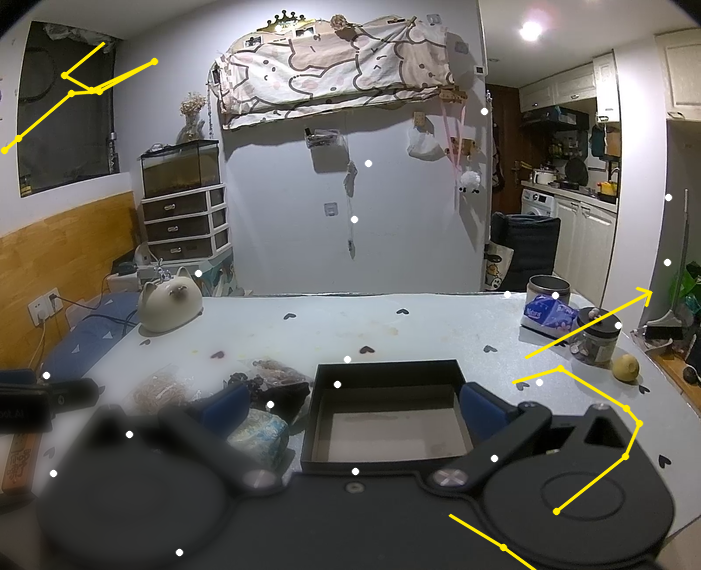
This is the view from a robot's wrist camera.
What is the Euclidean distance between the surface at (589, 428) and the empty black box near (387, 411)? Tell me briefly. Somewhere around 40.4 centimetres.
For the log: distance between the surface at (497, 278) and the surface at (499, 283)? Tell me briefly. 2.3 centimetres or so.
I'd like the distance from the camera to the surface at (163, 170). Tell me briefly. Estimated at 109.7 centimetres.
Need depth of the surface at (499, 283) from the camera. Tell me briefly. 145.0 centimetres from the camera.
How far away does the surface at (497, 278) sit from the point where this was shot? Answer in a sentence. It's 144.6 centimetres away.
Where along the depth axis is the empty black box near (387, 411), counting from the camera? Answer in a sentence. That's 44.9 centimetres.
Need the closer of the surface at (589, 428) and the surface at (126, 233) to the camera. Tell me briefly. The surface at (589, 428), it seems.
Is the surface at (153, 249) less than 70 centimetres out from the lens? No.
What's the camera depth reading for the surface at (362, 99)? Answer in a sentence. I'd estimate 109.4 centimetres.
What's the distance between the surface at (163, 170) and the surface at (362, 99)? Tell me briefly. 86.3 centimetres or so.
